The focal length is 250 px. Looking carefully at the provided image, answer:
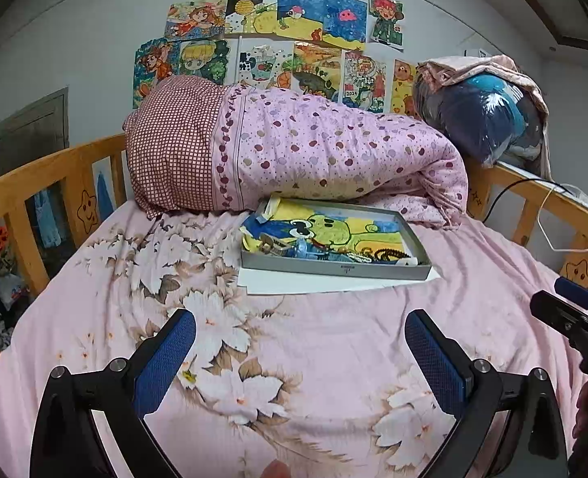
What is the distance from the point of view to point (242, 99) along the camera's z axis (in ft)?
1.88

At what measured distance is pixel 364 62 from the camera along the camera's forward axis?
1.07 meters

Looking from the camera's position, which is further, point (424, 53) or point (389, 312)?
point (424, 53)

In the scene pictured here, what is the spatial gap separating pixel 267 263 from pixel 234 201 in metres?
0.23

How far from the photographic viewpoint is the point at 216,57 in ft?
3.02

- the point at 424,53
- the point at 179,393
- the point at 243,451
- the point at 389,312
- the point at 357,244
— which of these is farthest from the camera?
the point at 424,53

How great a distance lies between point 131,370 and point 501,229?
813 millimetres

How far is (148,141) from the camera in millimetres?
494

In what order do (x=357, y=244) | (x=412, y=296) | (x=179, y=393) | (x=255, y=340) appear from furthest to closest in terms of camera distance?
(x=357, y=244)
(x=412, y=296)
(x=255, y=340)
(x=179, y=393)

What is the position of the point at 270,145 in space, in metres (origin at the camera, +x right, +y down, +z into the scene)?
(-0.053, -0.211, 0.535)

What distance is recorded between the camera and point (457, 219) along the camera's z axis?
58.1 cm

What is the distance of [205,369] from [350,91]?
135.7 centimetres

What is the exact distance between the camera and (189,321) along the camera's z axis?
10.4cm

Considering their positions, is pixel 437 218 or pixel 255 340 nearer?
pixel 255 340

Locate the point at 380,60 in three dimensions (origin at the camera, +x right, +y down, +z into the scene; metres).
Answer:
(0.477, -0.999, 1.070)

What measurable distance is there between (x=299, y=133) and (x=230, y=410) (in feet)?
1.81

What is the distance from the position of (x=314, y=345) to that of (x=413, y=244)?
0.34 m

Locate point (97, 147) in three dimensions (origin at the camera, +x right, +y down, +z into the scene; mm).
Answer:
(-486, -224, 440)

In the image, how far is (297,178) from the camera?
0.55 metres

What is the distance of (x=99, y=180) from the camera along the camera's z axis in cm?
103.4

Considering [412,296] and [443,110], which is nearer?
[412,296]

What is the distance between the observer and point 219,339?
279 millimetres

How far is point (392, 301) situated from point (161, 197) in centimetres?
53.9
